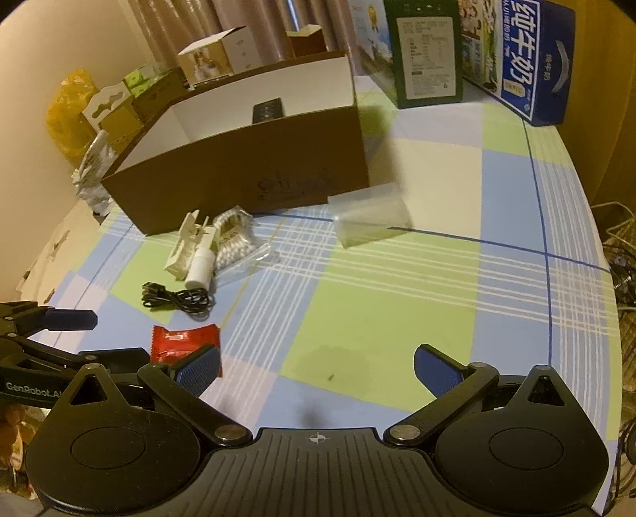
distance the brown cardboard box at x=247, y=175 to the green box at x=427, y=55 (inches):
13.9
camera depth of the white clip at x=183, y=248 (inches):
12.4
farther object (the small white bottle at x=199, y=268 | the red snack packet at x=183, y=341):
small white bottle
